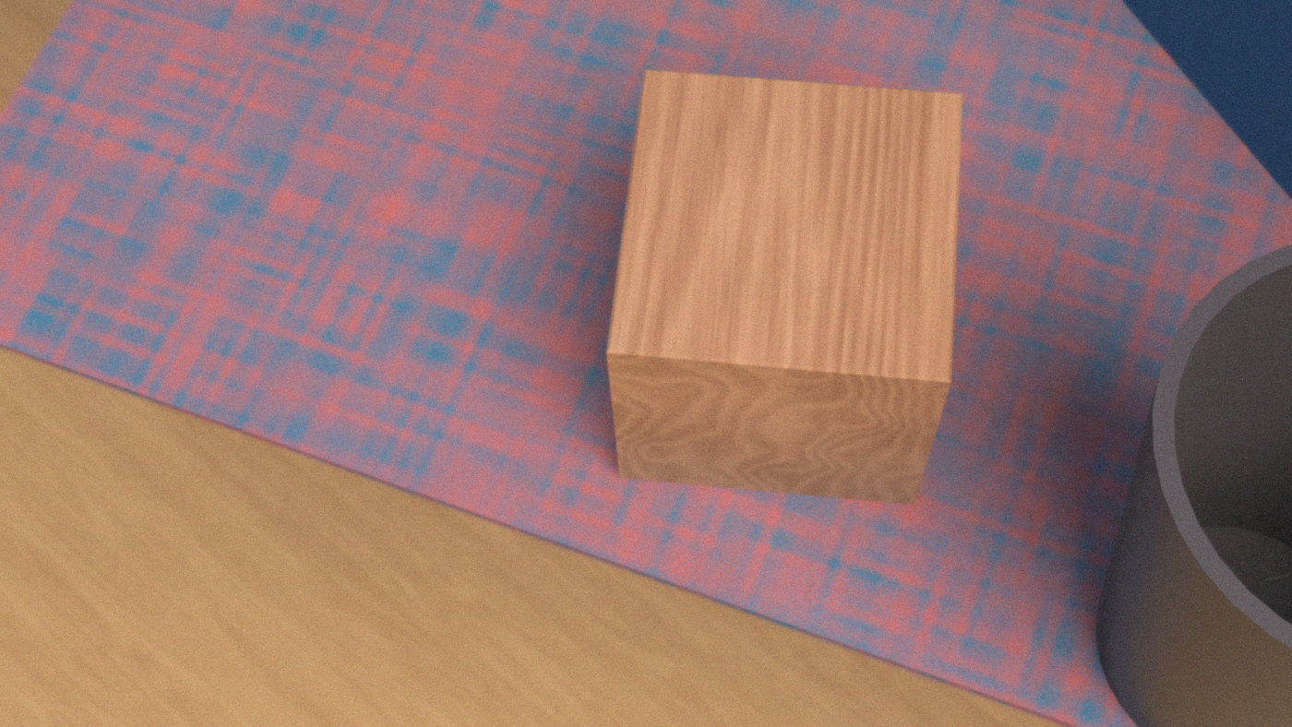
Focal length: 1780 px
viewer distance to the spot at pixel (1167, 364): 25.4 cm
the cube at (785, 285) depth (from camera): 30.1 cm
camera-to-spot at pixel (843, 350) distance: 29.5 cm
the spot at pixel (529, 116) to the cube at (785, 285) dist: 10.5 cm
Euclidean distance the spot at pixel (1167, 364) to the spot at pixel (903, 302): 5.6 cm
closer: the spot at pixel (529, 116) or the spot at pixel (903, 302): the spot at pixel (903, 302)
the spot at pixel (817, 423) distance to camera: 31.3 cm
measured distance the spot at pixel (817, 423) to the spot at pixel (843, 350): 2.2 cm
